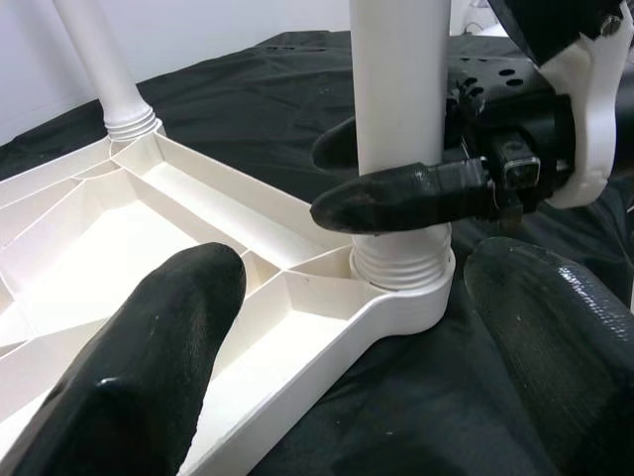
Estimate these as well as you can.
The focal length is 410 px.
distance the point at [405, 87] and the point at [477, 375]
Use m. 0.140
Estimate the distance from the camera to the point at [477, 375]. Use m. 0.199
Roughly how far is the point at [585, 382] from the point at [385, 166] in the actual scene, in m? 0.121
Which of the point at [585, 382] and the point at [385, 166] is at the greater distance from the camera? point at [385, 166]
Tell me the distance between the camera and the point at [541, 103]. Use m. 0.146
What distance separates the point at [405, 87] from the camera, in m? 0.150
